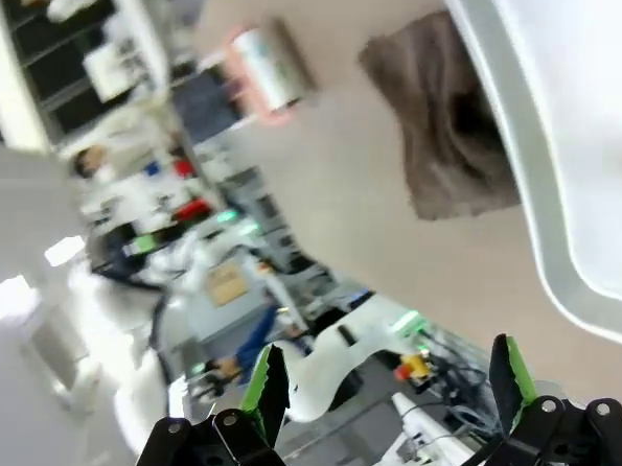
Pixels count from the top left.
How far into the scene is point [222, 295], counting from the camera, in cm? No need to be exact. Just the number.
327

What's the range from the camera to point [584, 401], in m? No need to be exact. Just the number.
0.27

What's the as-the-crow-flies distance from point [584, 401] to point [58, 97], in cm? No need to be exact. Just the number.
620

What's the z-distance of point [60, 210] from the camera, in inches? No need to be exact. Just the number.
156

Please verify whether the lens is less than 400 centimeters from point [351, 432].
Yes

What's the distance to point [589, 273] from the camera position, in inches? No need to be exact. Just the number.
9

